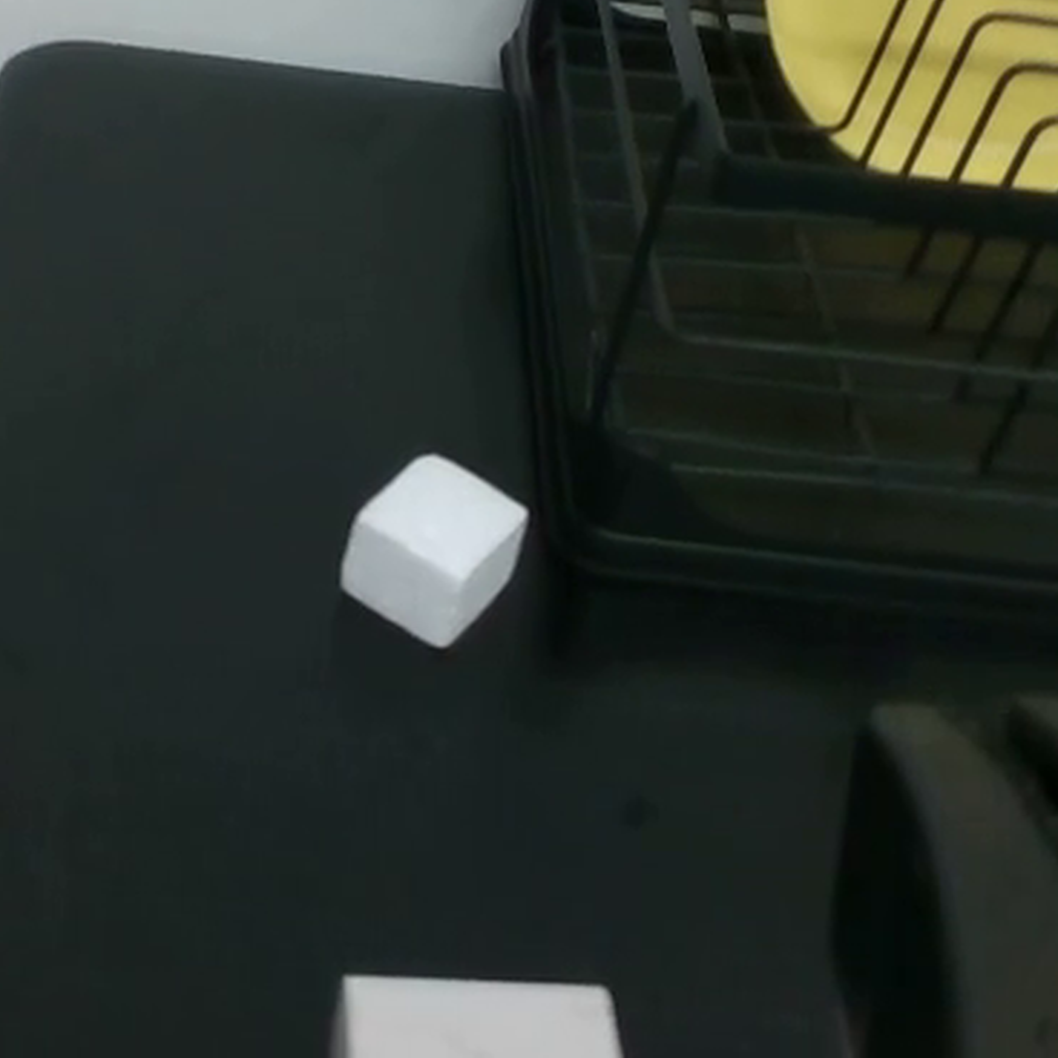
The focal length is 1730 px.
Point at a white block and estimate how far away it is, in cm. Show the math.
Pixel: (392, 1016)
Edge pixels: (337, 1017), (613, 1017)
Size in pixels = 613 - 337 = 276 px
Real size ≈ 5.5 cm
Depth = focal length * real size / size in pixels = 1730 * 5.5 / 276 = 34.5 cm
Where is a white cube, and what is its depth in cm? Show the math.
Pixel: (429, 553)
Edge pixels: (388, 616), (477, 479)
Size in pixels = sqrt((477 - 388)^2 + (616 - 479)^2) = 163 px
Real size ≈ 4.3 cm
Depth = focal length * real size / size in pixels = 1730 * 4.3 / 163 = 45.6 cm
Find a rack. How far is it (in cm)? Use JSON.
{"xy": [789, 380], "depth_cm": 55.2}
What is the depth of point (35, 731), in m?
0.421
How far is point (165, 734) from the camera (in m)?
0.424
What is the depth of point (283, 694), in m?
0.438
